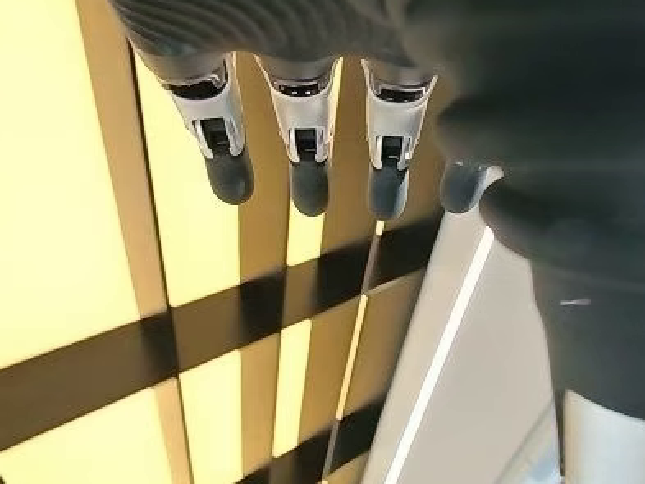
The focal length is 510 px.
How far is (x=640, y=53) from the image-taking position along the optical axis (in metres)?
0.049

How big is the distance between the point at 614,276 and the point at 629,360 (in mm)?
11

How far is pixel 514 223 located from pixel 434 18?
24mm

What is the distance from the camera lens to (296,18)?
3.16 inches

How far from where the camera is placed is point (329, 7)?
7.7cm

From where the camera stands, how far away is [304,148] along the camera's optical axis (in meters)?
0.174

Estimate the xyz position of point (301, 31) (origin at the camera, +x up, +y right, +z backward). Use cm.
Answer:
(3.1, -0.3, -8.3)

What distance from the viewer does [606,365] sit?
0.192ft

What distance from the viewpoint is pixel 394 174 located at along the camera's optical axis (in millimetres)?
185

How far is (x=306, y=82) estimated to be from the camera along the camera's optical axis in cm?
12.5

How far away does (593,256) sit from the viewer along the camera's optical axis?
5.4cm

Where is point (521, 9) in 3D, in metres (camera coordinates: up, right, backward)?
(0.022, 0.019, -0.052)

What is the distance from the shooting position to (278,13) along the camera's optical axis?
8.1 centimetres

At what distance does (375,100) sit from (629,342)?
110 millimetres

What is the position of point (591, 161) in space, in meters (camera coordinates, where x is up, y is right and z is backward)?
(0.008, 0.027, -0.052)
